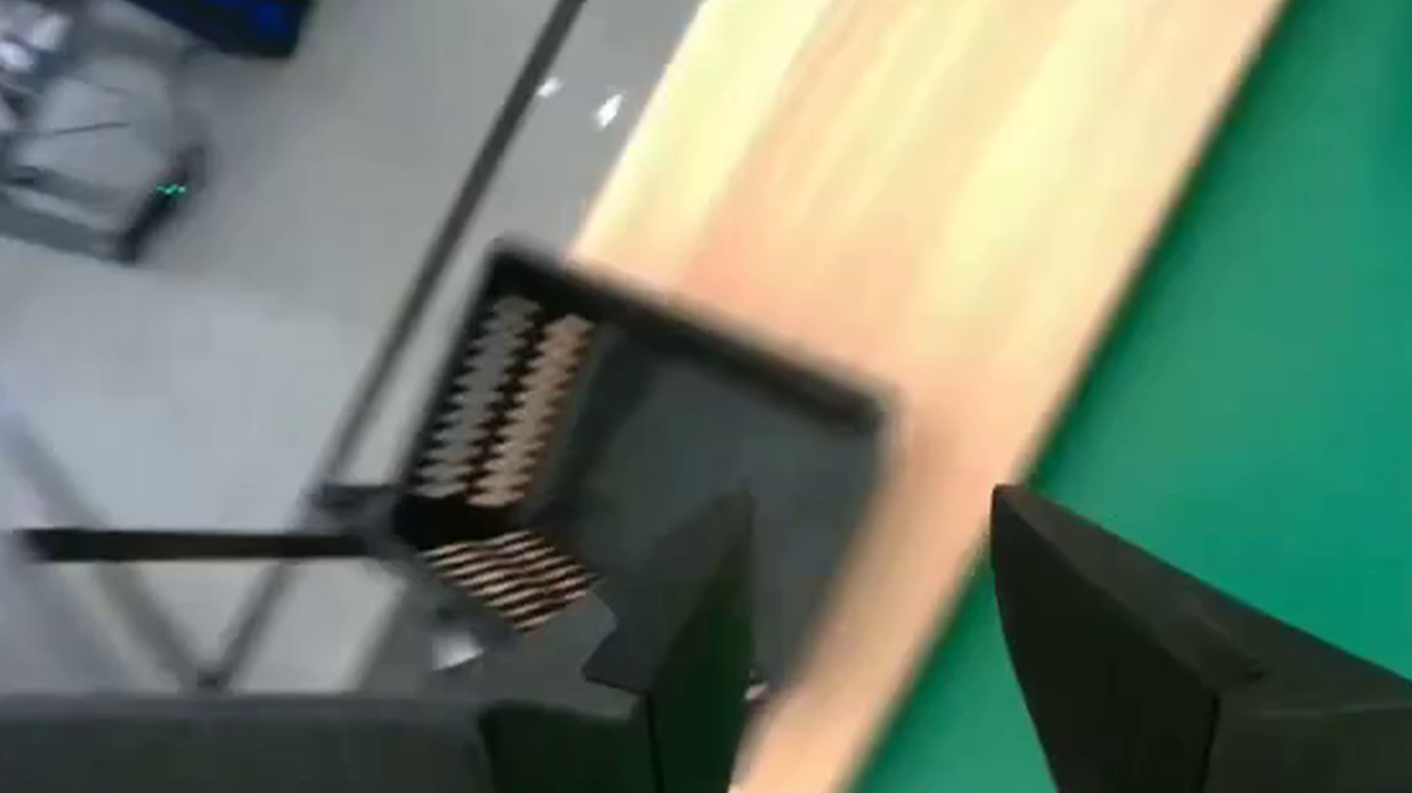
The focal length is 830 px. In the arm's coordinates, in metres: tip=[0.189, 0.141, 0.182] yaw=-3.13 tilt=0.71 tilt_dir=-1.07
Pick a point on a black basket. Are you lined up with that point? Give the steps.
Black basket: at (610, 443)
Spot straight below the gripper: (1042, 579)
Error right in the image ≈ -0.145 m
Error up in the image ≈ 0.051 m
Image right, in the arm's axes = (cos(yaw), sin(yaw)) = (cos(-3.13), sin(-3.13)) = (-1.000, -0.012)
Image up, in the arm's axes = (-sin(yaw), cos(yaw)) = (0.012, -1.000)
Move = error right × image right + error up × image up = -0.145 × (-1.000, -0.012) + 0.051 × (0.012, -1.000) = (0.146, -0.049) m
Target = tip + move = (0.189, 0.141) + (0.146, -0.049) = (0.335, 0.092) m
Length of the move = √(0.146² + (-0.049)²) = 0.154 m
Lined up (within 0.02 m)? 0.154 ≥ 0.02, so no
